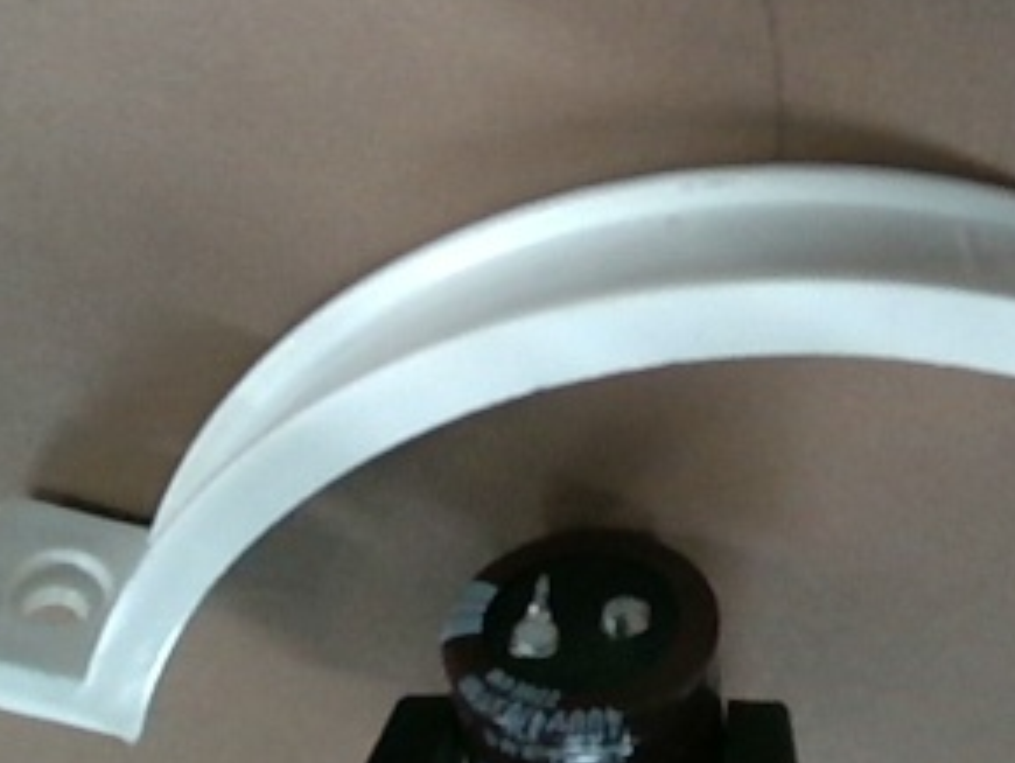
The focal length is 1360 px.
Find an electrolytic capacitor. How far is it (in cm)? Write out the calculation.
Position in the image: (582, 757)
Opposite edges: (468, 761), (723, 750)
Apparent span = sqrt((723 - 468)^2 + (761 - 750)^2) = 255 px
Physical span: about 2.7 cm
Distance from the camera = focal length * physical span / apparent span = 1360 * 2.7 / 255 = 14.4 cm
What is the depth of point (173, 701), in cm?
18.1
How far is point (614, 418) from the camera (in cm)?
15.1
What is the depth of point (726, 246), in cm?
12.4
